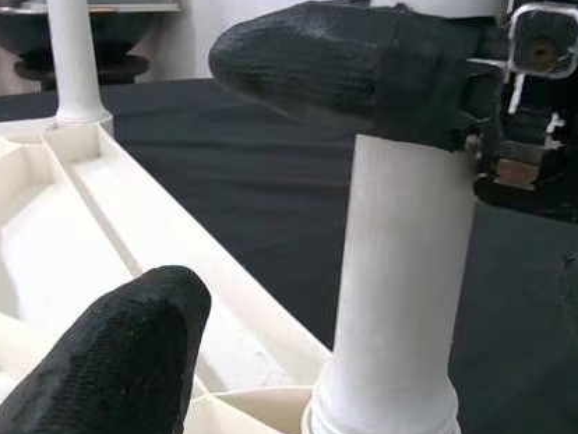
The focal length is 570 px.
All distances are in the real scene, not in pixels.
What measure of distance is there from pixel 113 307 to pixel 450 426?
147 mm

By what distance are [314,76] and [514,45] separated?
45 millimetres

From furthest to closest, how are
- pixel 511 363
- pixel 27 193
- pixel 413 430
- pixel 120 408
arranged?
pixel 27 193 → pixel 511 363 → pixel 413 430 → pixel 120 408

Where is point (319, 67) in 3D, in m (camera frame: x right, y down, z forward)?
(0.007, -0.035, 0.132)

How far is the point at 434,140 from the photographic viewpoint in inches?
5.13

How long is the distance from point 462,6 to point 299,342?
165 millimetres

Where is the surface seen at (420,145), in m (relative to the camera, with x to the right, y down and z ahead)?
(0.033, -0.018, 0.140)

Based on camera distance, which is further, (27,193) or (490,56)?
(27,193)

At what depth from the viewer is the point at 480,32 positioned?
0.12 metres

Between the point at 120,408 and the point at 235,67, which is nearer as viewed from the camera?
the point at 120,408

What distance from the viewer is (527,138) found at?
0.386 ft

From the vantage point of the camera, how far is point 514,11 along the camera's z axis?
0.12 meters

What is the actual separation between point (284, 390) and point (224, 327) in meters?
0.09

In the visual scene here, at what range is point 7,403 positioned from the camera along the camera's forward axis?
2.67 inches

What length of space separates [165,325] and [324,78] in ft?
0.24

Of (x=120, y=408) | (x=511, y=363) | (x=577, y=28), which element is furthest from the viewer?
(x=511, y=363)

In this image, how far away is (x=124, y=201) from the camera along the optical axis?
0.46 m

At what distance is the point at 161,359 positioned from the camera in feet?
0.26

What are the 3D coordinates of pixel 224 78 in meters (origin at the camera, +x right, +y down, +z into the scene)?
(-0.016, -0.036, 0.150)

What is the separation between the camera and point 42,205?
1.458 feet

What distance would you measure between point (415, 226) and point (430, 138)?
0.03 meters

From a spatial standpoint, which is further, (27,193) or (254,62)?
(27,193)

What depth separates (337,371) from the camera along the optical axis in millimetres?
187
